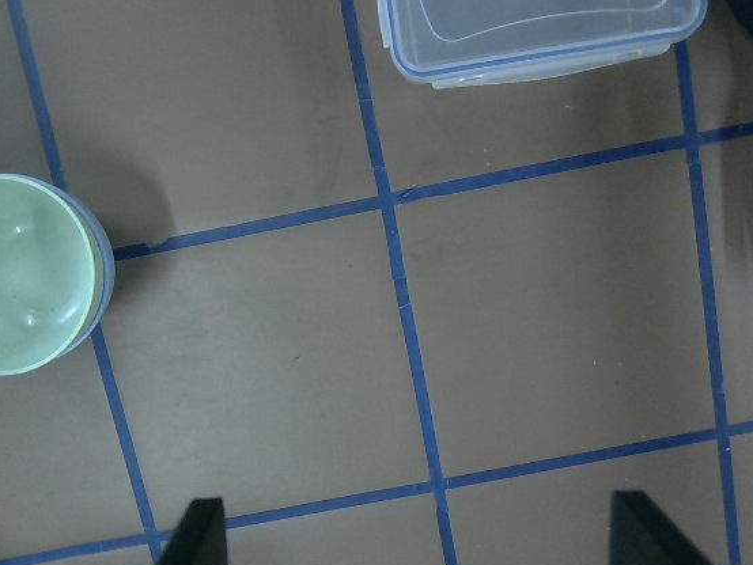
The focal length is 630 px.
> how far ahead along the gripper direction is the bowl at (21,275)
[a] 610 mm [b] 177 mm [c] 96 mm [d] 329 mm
[d]
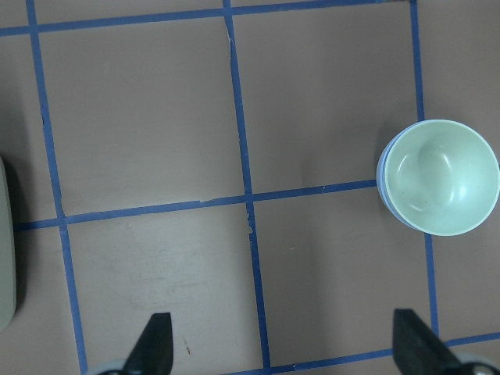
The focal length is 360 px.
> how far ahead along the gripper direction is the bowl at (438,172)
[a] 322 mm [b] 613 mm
[a]
